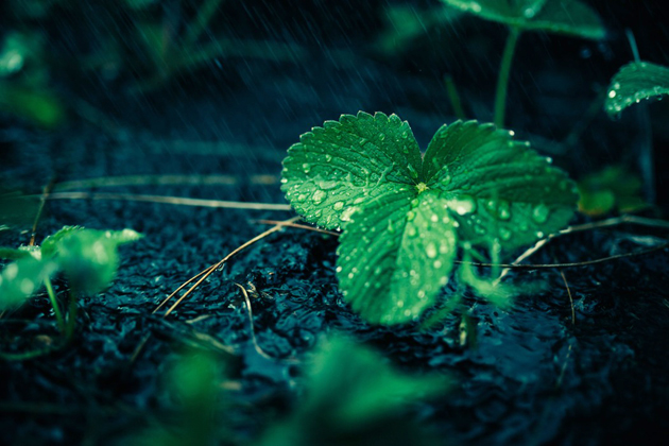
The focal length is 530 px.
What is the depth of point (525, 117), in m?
0.276
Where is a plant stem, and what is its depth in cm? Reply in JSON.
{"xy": [504, 75], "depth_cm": 21.1}
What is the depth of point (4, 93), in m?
0.267
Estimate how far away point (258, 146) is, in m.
0.260
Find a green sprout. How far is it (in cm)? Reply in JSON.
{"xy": [419, 203], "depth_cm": 14.5}
